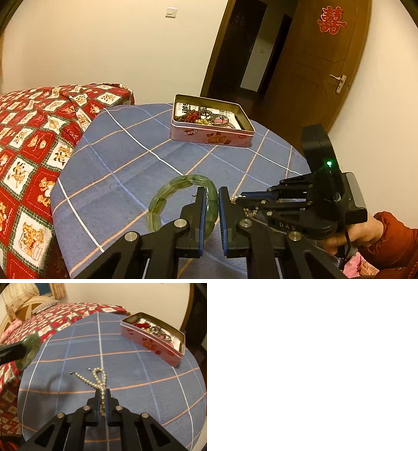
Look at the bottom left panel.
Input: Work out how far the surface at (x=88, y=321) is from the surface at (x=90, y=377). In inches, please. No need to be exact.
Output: 10
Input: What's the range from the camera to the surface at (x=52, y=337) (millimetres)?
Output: 253
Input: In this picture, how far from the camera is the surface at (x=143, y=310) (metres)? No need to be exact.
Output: 1.01
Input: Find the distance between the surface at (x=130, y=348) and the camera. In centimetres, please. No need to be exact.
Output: 21
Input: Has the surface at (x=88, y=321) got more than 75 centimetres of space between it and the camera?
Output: Nope.
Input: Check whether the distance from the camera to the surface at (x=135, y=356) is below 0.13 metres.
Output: Nope.
